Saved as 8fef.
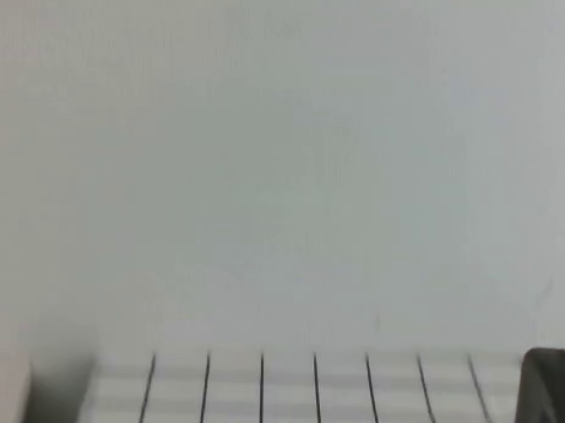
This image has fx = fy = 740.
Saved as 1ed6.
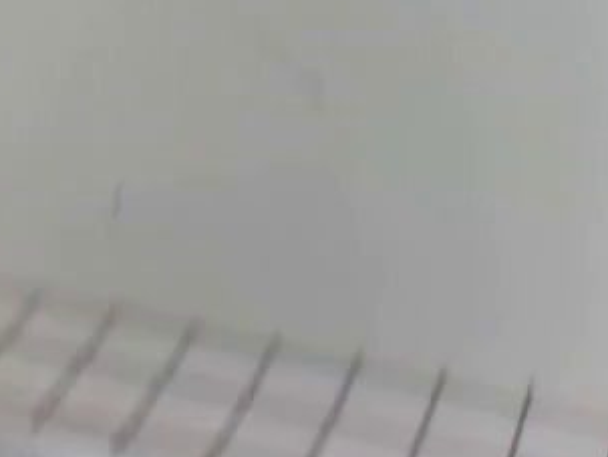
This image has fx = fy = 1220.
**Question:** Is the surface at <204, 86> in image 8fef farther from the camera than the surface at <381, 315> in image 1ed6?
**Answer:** No.

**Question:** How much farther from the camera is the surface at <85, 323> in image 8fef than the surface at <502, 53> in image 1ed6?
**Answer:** 5.3 in.

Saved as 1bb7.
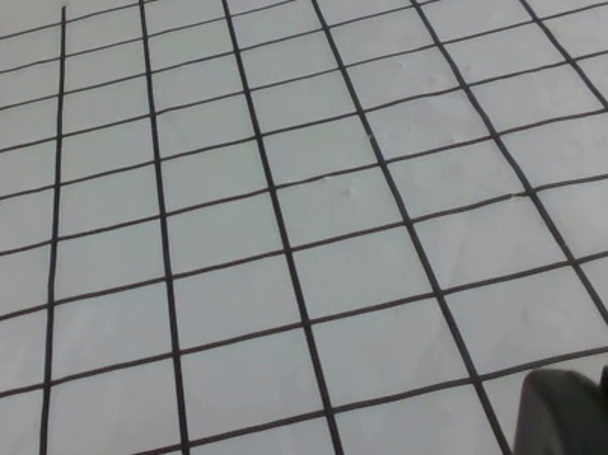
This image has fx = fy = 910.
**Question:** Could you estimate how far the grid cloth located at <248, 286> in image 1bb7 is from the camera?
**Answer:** Approx. 14.0 in.

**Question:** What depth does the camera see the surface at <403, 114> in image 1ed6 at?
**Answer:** Approx. 21.5 in.

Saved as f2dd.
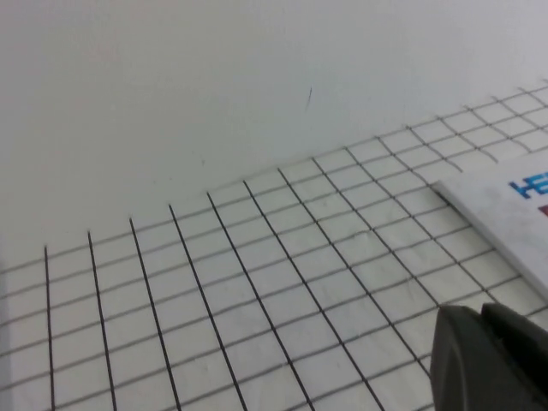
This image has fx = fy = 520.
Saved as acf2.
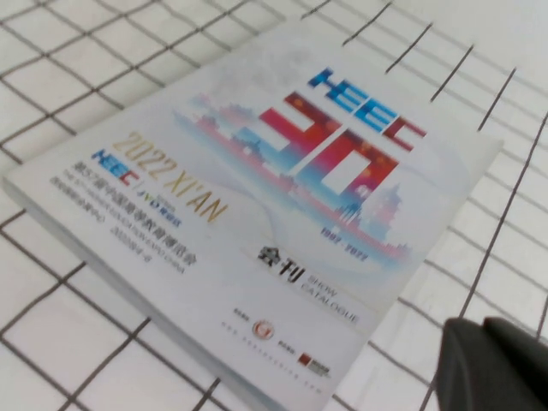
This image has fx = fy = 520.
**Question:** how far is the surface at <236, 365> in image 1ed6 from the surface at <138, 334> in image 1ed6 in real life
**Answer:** Approx. 2.2 in.

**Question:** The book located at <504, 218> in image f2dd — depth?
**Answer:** Approx. 22.3 in.

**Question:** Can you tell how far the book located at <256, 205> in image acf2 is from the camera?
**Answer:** Approx. 12.8 in.

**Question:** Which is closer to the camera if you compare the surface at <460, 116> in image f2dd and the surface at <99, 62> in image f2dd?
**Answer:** The surface at <99, 62> in image f2dd.

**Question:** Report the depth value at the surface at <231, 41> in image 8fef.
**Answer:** Approx. 20.6 in.

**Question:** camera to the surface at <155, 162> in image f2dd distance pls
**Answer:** Approx. 22.9 in.

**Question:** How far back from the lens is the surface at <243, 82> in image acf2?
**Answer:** Approx. 15.4 in.

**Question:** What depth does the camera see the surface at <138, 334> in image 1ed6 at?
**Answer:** Approx. 26.1 in.

